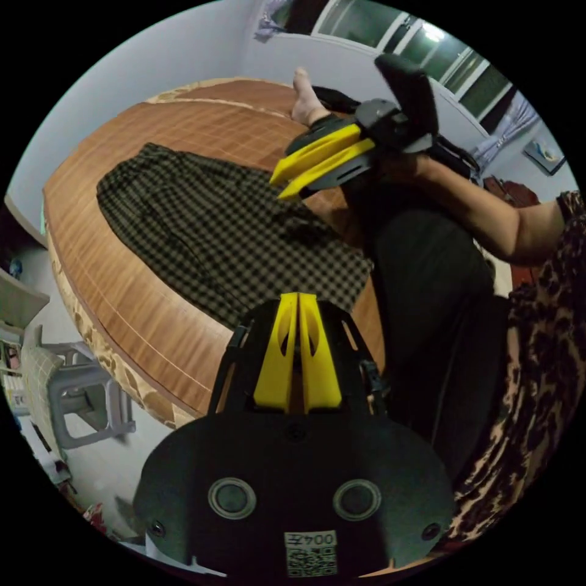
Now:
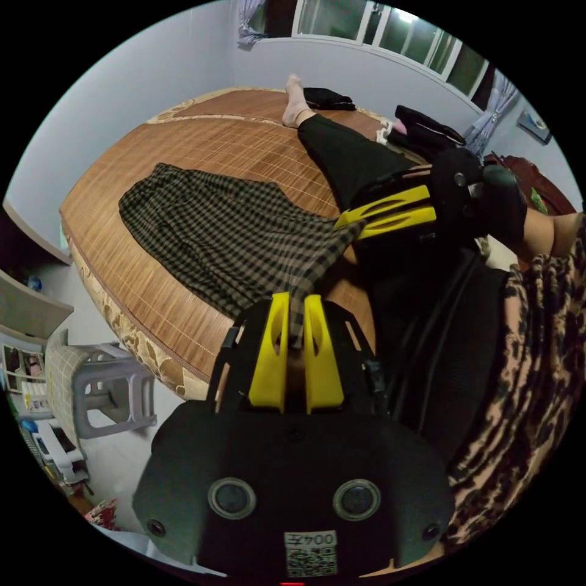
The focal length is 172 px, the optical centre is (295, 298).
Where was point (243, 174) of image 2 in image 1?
[249, 165]
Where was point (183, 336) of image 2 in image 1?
[171, 366]
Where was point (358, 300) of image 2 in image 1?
[372, 326]
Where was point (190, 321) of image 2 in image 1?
[179, 348]
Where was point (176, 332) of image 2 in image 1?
[162, 361]
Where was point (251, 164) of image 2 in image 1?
[259, 156]
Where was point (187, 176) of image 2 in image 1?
[179, 157]
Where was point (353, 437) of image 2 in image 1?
on the gripper
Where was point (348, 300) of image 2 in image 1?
[363, 325]
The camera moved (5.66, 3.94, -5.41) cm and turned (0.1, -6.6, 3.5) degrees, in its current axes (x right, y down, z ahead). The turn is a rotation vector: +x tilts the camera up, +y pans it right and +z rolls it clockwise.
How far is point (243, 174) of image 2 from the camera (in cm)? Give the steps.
Same point in image 1: (249, 165)
Lens distortion: too large to triangulate
Depth ≈ 40.2 cm
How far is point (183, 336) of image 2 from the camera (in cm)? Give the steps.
Same point in image 1: (171, 366)
Lens distortion: too large to triangulate
Depth ≈ 27.6 cm
